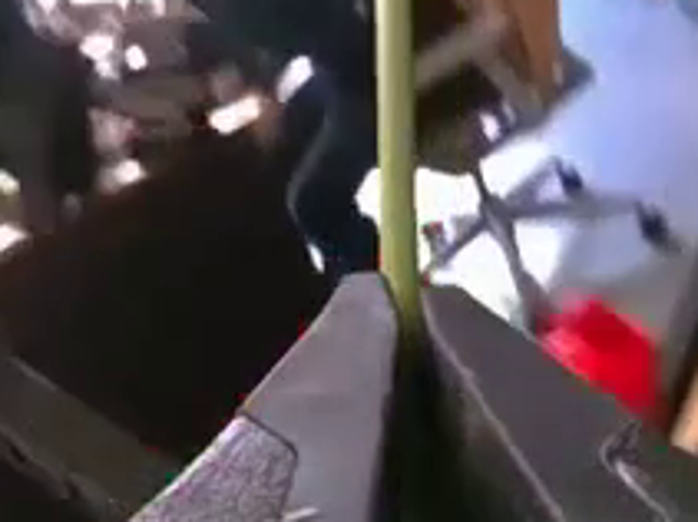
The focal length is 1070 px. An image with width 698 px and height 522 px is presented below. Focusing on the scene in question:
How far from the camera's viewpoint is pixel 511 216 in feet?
9.37

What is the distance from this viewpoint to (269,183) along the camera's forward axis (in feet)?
6.04

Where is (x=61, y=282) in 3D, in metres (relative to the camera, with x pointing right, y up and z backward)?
(-0.469, -0.033, -1.738)

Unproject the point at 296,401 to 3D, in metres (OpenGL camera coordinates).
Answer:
(-0.004, -0.010, -0.079)

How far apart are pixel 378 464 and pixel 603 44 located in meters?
3.75

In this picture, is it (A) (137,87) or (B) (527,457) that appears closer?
(B) (527,457)

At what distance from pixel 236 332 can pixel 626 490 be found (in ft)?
5.96

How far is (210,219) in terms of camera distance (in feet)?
5.95

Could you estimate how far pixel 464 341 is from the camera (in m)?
0.09

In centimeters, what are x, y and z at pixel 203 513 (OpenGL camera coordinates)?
(-0.8, -1.4, -6.3)

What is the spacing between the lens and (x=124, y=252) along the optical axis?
1769 mm

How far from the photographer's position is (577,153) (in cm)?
300.6

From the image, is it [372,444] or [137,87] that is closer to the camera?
[372,444]

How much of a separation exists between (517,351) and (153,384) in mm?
1781

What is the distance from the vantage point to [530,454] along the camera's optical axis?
0.07 meters

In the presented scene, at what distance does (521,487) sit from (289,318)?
183.7 centimetres

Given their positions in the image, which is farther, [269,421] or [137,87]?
[137,87]

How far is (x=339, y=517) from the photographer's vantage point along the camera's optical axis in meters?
0.06

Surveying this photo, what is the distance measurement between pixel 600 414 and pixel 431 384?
1.7cm

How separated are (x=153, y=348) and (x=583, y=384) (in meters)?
1.77

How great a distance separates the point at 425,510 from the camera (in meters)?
0.10
